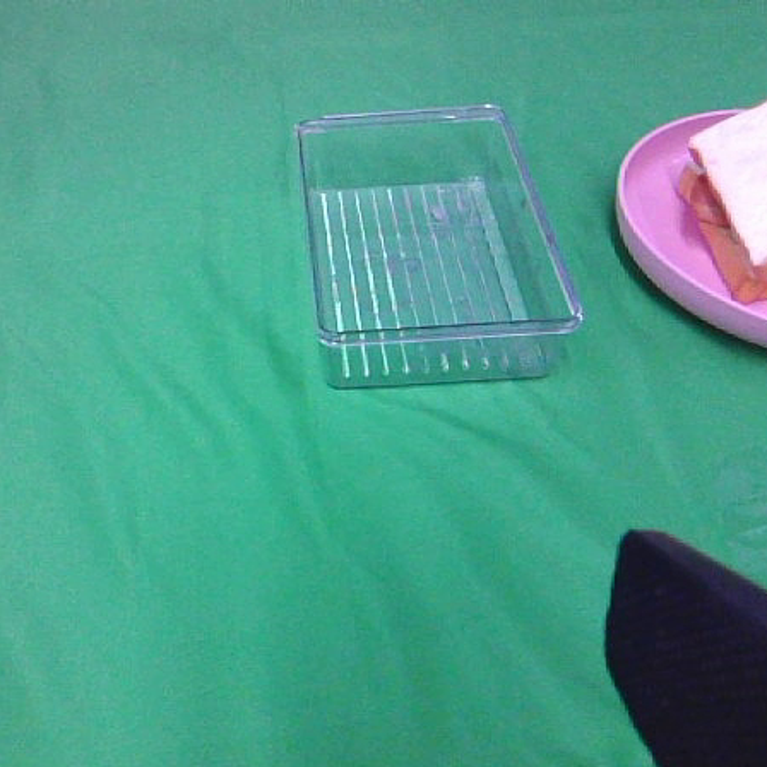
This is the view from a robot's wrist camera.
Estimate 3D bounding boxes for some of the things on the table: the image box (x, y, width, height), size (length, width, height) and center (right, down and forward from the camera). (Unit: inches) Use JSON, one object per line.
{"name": "clear glass", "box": [296, 106, 286, 281], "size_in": [7.4, 5.3, 1.6], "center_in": [0.9, -3.4, 20.1]}

